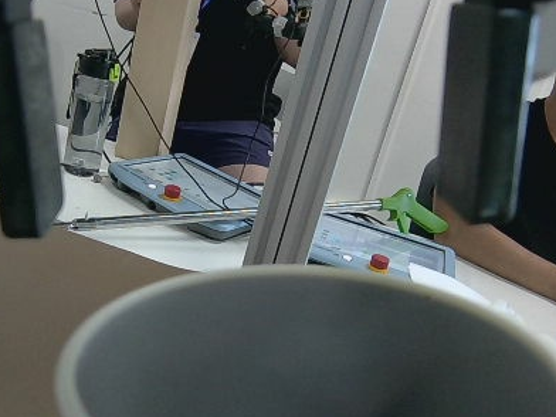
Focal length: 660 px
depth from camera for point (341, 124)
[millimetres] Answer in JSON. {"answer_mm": 610}
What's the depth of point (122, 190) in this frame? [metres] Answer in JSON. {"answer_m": 1.163}
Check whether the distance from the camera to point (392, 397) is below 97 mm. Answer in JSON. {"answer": false}
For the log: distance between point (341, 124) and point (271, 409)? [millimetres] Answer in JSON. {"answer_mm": 481}
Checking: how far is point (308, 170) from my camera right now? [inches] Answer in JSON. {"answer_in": 24.7}
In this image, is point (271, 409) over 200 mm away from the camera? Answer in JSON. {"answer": false}
